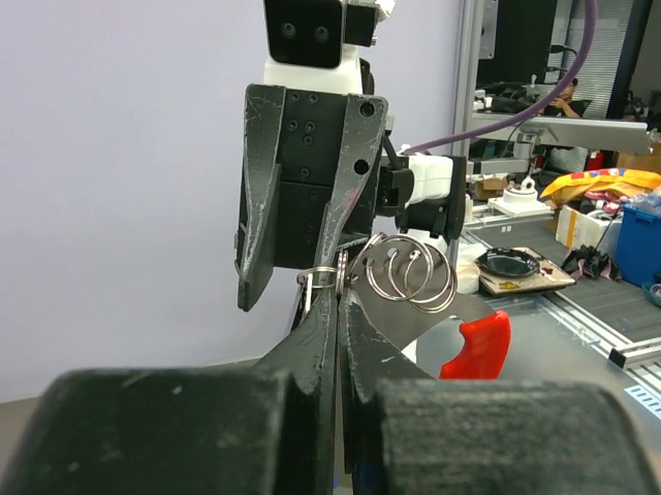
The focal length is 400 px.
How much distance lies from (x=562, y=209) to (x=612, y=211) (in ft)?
1.363

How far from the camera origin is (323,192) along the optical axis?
0.225 meters

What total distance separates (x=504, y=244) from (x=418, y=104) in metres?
0.815

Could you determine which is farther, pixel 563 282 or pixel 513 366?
pixel 563 282

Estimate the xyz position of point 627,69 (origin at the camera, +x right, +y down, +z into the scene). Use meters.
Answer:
(2.818, -1.727, 3.857)

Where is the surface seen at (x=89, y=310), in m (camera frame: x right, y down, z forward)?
(-0.457, 0.117, 0.742)

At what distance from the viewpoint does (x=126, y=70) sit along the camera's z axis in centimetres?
60.9

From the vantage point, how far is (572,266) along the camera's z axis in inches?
108.15

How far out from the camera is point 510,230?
1.392m

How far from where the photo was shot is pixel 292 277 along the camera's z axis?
822 mm

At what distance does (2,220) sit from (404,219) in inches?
25.32

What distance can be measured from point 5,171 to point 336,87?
645mm

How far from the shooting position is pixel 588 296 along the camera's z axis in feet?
7.986

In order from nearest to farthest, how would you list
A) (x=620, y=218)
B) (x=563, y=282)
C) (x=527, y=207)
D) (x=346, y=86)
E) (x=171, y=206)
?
(x=346, y=86)
(x=171, y=206)
(x=563, y=282)
(x=527, y=207)
(x=620, y=218)

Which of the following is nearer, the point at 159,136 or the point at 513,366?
the point at 159,136

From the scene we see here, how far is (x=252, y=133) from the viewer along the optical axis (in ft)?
0.694

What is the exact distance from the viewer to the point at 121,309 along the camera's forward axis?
2.481ft
